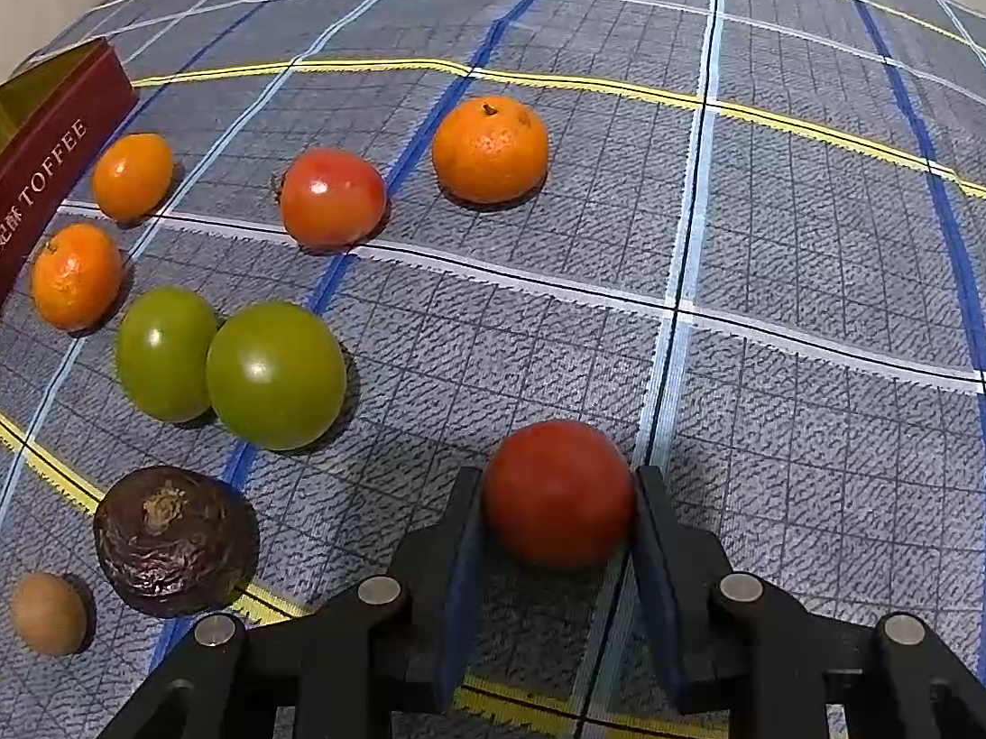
is the dark brown round fruit at (x=173, y=533) down or up from the small orange fruit at (x=489, y=146) in the frame
[A] up [B] down
[B] down

Is the small orange fruit at (x=489, y=146) less than 0.08 m wide from edge to edge?
[A] No [B] Yes
[B] Yes

When the dark brown round fruit at (x=173, y=533) is the comparison point, does the small orange fruit at (x=489, y=146) sit farther from the camera or closer to it?
[A] closer [B] farther
[B] farther

Look at the red tomato at (x=334, y=195): is the dark brown round fruit at (x=173, y=533) to its left or its right in the photo?
[A] left [B] right
[A] left

To get to the small orange fruit at (x=489, y=146) in this view, which way must the dark brown round fruit at (x=173, y=533) slide, left or right?
[A] right [B] left
[A] right

